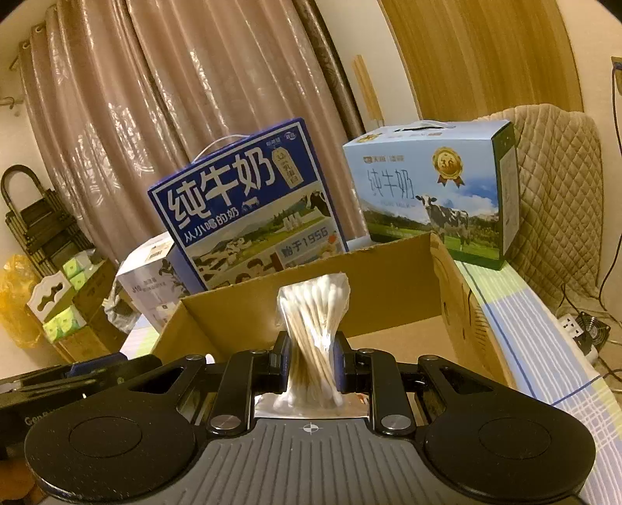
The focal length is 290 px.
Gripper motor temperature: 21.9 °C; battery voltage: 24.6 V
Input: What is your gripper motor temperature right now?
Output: 21.9 °C
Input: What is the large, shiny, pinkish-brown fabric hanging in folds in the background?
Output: A curtain
Input: How far from the camera would you say the swab bag at (311, 330) is?
Output: It's roughly 5.4 inches from the lens.
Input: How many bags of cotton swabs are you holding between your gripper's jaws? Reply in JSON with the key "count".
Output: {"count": 1}
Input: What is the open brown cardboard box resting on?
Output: A table with a checked cloth
